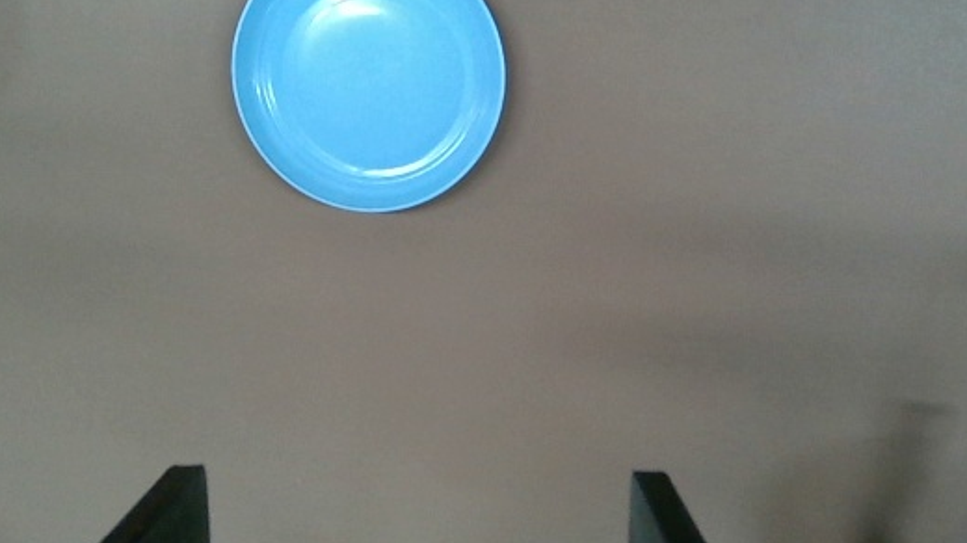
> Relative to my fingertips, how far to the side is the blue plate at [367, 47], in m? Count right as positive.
-0.064
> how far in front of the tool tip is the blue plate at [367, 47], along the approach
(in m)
0.388
